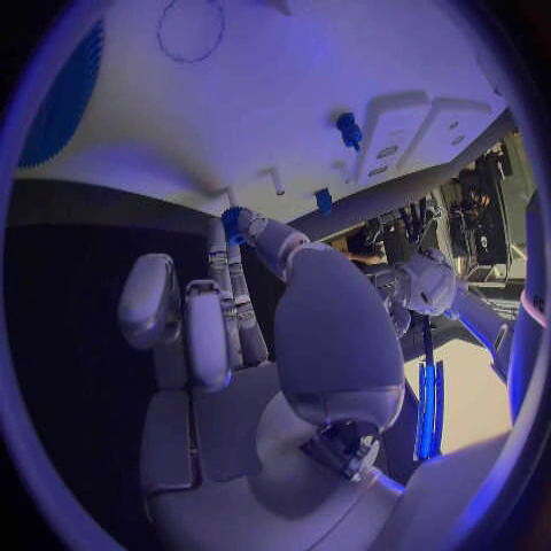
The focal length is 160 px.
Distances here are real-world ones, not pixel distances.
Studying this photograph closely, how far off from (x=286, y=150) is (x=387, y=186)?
0.908ft

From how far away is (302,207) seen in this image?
22.4cm

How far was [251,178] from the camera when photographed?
123mm

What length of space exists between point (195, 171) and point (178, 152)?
2.1 cm

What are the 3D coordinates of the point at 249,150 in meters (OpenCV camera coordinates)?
(-0.015, -0.069, 0.094)

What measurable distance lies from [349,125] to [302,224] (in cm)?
24.2

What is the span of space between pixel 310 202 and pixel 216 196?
0.467ft

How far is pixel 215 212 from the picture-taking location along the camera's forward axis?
0.15m

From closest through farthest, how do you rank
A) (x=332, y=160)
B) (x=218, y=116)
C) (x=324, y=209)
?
1. (x=218, y=116)
2. (x=332, y=160)
3. (x=324, y=209)

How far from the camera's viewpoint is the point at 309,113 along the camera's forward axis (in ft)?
0.24

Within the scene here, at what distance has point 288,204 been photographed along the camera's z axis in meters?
0.20

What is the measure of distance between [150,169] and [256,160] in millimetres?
74

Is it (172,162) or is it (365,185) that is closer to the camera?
(172,162)

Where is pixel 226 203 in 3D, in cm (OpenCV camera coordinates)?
(-4.4, -5.8, 14.6)

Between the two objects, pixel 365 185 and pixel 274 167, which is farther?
pixel 365 185

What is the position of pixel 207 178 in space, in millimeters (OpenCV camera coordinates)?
(-48, -59, 103)

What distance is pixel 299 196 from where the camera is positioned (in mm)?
188

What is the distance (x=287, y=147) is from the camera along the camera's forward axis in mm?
101

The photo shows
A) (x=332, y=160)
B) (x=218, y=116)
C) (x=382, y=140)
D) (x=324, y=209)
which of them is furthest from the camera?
(x=324, y=209)

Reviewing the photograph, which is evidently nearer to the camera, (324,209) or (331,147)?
(331,147)

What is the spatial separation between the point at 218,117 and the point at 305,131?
6.0cm

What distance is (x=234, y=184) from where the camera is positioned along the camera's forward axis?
4.84 inches

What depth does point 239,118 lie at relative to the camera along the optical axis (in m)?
0.07
